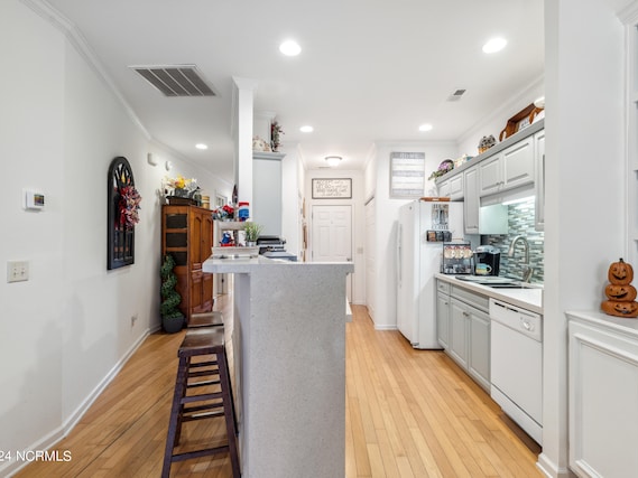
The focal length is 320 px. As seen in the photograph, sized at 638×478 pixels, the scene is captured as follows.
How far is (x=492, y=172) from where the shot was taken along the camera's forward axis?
3113 millimetres

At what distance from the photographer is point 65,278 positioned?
2324 millimetres

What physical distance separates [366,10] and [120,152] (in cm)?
285

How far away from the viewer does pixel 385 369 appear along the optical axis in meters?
3.26

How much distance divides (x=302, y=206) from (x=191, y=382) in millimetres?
3499

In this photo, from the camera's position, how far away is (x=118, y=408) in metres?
2.60

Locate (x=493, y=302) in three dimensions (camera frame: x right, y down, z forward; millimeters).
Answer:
(1372, 500, 2485)

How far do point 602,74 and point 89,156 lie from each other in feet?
11.7

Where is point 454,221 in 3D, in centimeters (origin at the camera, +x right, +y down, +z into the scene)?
(166, -22, 389)

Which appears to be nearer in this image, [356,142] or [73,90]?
[73,90]

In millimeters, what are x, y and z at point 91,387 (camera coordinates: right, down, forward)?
(-1847, 1214, 2698)

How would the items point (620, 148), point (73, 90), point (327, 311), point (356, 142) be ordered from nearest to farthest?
point (327, 311), point (620, 148), point (73, 90), point (356, 142)

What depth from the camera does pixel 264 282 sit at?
1376 mm

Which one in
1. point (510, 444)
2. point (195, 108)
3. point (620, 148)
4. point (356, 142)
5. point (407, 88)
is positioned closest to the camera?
point (620, 148)

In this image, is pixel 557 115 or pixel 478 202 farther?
pixel 478 202

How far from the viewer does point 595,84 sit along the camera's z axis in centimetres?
169

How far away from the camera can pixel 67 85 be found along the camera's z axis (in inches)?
91.2

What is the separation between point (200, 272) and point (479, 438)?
14.3ft

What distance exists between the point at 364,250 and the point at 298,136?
107 inches

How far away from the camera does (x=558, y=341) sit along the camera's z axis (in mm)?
1713

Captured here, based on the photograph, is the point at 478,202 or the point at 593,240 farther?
the point at 478,202

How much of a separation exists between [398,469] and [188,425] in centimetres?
148

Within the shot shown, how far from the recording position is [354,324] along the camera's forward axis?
16.5 feet
